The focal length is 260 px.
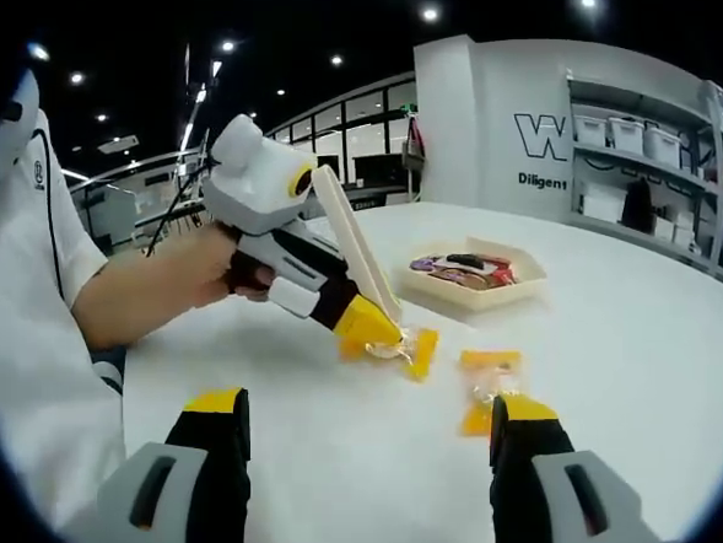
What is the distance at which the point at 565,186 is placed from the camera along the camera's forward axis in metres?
1.775

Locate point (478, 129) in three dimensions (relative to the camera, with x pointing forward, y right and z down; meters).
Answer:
(2.084, 1.138, -1.406)

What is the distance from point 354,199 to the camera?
7.484 ft

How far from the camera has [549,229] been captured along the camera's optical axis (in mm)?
664

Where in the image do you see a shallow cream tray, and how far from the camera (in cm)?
(479, 294), 23.7 cm

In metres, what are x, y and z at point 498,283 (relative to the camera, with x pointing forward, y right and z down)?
(0.268, 0.158, 0.013)

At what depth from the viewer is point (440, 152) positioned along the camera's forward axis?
94.88 inches

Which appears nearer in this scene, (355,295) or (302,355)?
(355,295)

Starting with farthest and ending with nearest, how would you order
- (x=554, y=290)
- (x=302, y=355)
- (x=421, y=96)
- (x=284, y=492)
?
(x=421, y=96), (x=554, y=290), (x=302, y=355), (x=284, y=492)

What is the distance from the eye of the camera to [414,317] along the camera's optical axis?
26.0 centimetres

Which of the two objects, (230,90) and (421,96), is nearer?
(421,96)

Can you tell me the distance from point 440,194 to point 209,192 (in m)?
2.697

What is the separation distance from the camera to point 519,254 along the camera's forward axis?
1.117 ft

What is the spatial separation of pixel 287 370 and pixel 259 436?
0.067m

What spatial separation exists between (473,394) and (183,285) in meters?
0.228

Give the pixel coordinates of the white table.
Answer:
(646, 328)

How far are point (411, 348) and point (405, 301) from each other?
10.1 cm

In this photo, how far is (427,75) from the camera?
84.79 inches

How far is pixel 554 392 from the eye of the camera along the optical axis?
138mm
